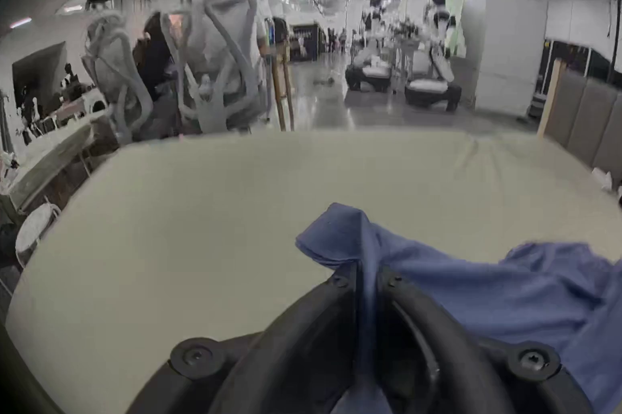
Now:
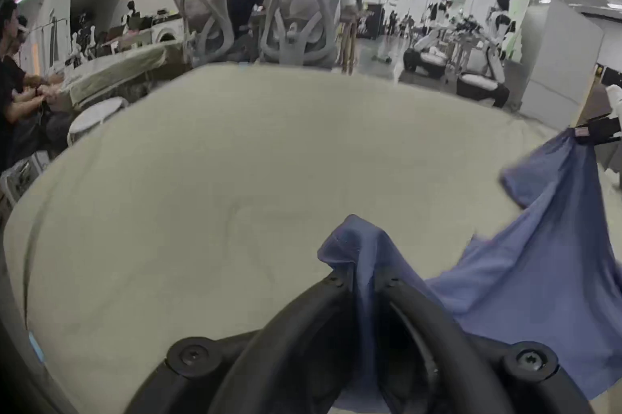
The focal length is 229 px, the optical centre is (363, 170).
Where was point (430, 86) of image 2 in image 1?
[378, 101]
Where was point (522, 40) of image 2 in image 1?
[464, 33]
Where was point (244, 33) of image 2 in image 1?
[162, 94]
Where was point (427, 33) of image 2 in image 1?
[365, 45]
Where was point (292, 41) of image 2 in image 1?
[207, 97]
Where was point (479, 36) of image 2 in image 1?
[419, 38]
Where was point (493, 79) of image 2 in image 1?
[442, 80]
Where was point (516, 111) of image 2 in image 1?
[472, 107]
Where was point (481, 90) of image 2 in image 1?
[431, 95]
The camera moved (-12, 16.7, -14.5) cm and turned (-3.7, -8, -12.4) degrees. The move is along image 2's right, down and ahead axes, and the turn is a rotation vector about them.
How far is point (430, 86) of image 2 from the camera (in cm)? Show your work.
In image 1: (378, 101)
Lens distortion: small
With the camera's turn undone = (378, 101) rotated by (3.7, 8, 12.4) degrees = (428, 91)
Parallax in y = 91 - 86 = 5 px, too small to triangulate
Estimated depth ≈ 293.4 cm
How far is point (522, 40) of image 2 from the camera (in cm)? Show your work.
In image 1: (464, 33)
Lens distortion: too large to triangulate
Estimated depth ≈ 256.0 cm
